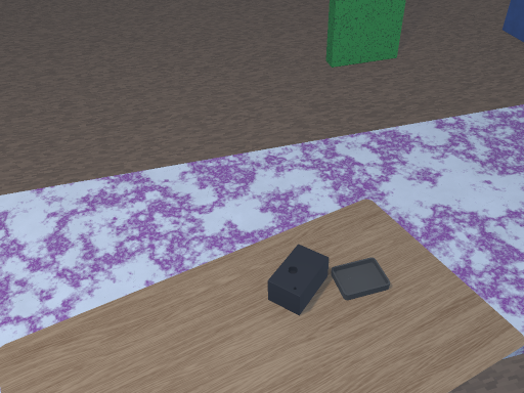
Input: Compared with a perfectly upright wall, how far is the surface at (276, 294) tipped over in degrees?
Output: 0
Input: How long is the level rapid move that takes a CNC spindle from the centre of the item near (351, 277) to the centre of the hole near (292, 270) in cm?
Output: 10
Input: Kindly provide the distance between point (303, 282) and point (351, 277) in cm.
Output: 9
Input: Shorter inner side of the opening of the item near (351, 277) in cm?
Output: 5
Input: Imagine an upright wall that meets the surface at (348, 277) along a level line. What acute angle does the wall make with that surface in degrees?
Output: 90
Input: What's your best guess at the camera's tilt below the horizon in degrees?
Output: 40
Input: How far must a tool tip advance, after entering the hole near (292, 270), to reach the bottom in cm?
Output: 1
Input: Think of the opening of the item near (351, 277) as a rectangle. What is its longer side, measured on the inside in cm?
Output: 7
